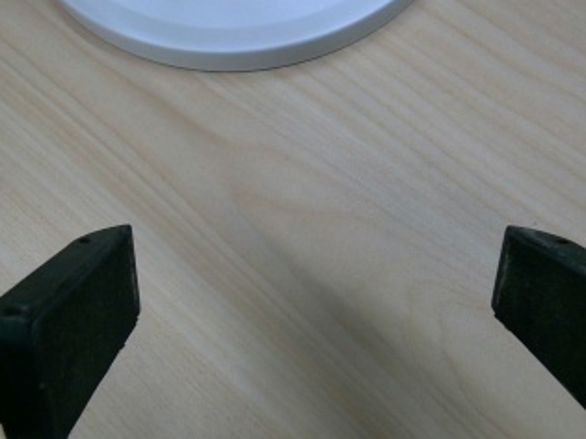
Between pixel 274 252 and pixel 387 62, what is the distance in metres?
0.091

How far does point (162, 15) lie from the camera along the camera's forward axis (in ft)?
0.529

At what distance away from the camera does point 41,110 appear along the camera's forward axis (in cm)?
16.4

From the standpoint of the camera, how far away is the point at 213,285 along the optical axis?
0.148 metres

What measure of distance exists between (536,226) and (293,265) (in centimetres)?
9.2

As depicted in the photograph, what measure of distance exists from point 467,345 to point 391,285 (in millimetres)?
33

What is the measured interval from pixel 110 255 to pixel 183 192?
3.14 inches

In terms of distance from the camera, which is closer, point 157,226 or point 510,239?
point 510,239

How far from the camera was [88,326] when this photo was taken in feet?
0.233

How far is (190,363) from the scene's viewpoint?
143mm

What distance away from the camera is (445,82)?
0.165 meters

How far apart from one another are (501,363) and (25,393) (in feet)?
0.465

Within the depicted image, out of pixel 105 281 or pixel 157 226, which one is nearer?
pixel 105 281

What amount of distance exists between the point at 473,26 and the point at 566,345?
142 millimetres

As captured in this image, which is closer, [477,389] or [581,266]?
[581,266]

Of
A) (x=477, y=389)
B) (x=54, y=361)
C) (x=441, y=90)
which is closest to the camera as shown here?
(x=54, y=361)

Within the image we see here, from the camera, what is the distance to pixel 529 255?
0.084 meters

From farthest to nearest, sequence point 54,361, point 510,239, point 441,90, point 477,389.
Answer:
1. point 441,90
2. point 477,389
3. point 510,239
4. point 54,361

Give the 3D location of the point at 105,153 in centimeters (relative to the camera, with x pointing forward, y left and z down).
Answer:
(16.0, 7.6, -2.7)

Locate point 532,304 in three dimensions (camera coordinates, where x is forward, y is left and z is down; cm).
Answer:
(8.4, -4.9, 1.7)

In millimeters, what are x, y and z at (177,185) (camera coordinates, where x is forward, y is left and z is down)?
(157, 45, -13)

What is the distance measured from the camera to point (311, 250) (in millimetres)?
151

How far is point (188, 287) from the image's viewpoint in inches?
5.84
